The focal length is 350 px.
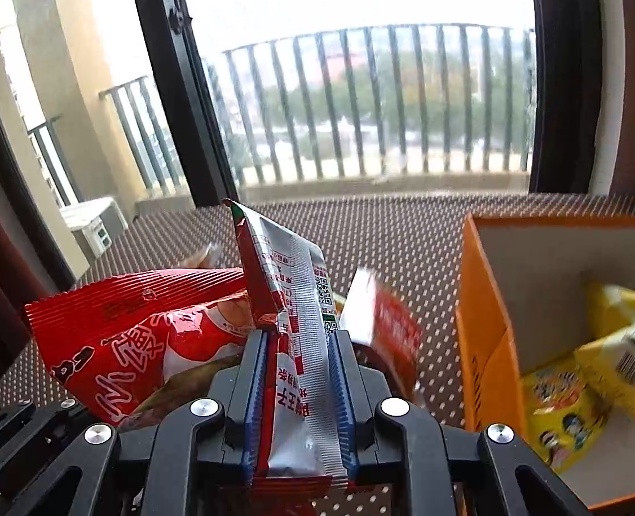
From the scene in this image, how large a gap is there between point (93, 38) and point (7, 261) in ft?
5.571

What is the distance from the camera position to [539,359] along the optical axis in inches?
9.71

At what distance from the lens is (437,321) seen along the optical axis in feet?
1.016

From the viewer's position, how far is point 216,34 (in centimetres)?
58.1

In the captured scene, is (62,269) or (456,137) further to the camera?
(62,269)

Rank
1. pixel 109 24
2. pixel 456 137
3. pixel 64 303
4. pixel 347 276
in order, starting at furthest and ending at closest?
pixel 109 24, pixel 456 137, pixel 347 276, pixel 64 303

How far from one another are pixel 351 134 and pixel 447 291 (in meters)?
0.461

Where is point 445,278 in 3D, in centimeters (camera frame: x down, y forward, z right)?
(2.2, 35.6, 13.6)

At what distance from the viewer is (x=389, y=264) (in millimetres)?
388

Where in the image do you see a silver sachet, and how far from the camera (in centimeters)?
(299,335), 10.9 centimeters

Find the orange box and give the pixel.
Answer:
(485, 347)

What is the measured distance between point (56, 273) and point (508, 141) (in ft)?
4.917

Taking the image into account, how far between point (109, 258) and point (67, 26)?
2.185 m

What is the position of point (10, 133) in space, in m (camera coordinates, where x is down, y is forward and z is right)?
(-0.425, 0.785, -1.030)

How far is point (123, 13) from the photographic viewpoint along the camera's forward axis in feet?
4.828

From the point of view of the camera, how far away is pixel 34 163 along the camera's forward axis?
925 mm

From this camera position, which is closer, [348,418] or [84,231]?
[348,418]

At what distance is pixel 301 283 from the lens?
12.6 centimetres

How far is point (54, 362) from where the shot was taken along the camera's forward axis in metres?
0.086
